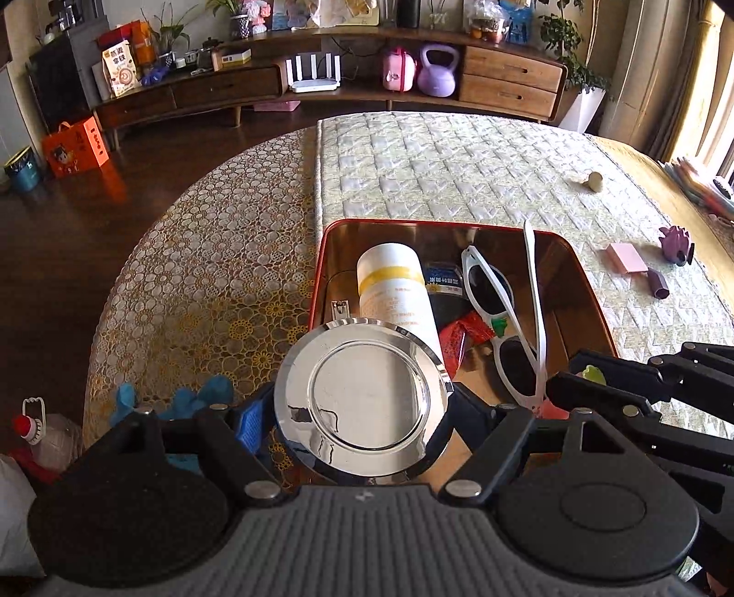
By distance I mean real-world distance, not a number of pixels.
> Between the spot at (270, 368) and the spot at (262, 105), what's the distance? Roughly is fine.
182 centimeters
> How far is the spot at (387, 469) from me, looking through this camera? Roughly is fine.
11 centimeters
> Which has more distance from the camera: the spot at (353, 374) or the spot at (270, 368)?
the spot at (270, 368)
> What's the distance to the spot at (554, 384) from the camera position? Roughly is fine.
14 centimeters
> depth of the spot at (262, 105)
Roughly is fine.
158 centimeters
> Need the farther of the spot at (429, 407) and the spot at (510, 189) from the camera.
the spot at (510, 189)
